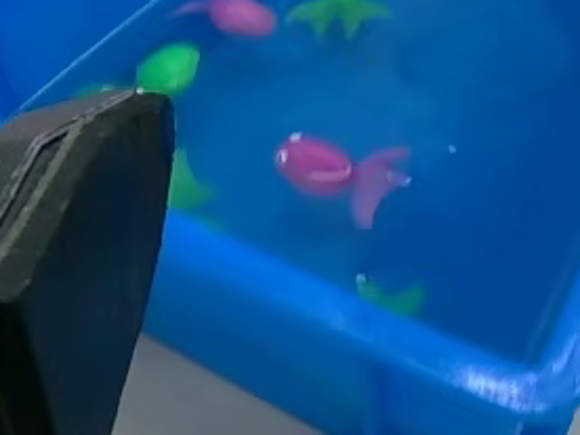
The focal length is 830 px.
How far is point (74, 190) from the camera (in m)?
0.07
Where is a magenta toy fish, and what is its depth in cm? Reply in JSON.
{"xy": [309, 162], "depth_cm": 24.0}
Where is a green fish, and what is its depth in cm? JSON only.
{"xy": [343, 3], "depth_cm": 30.3}
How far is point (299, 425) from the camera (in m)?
0.21
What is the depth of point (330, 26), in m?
0.29
